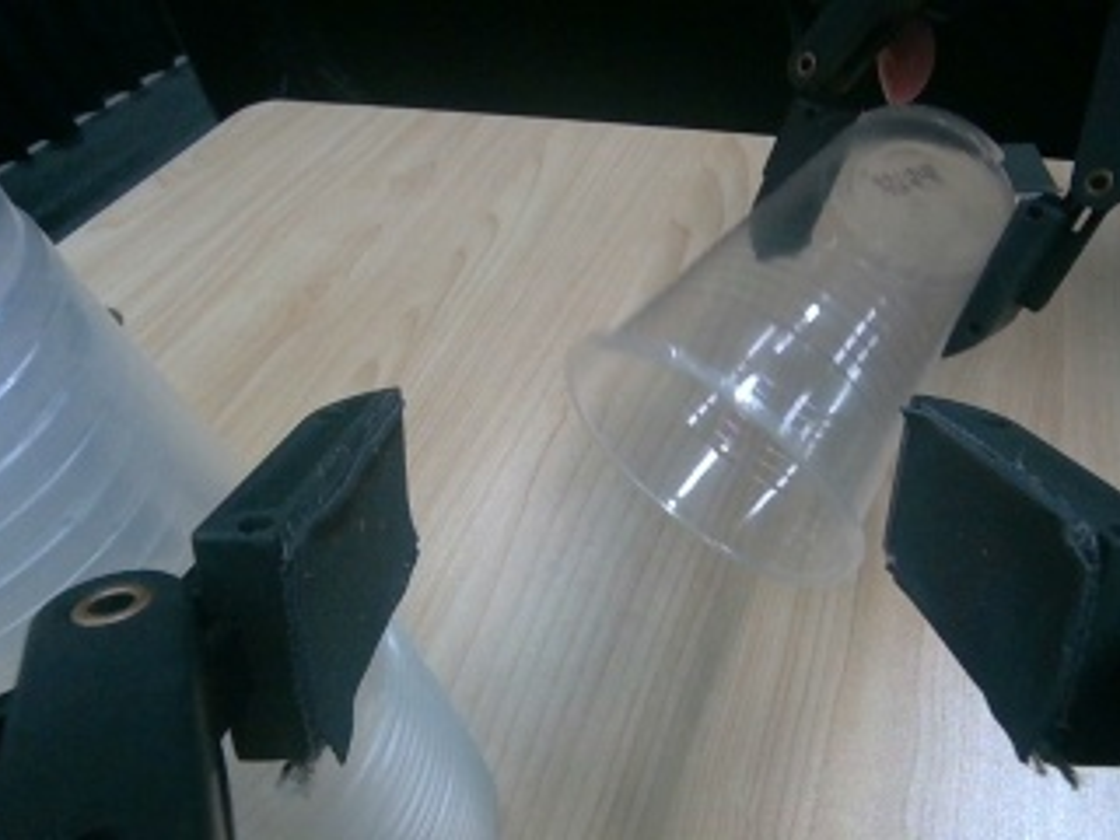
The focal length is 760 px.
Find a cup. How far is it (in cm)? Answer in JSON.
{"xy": [743, 390], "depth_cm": 13.3}
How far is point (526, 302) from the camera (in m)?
0.352
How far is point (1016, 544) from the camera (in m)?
0.077
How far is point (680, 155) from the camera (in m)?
0.424
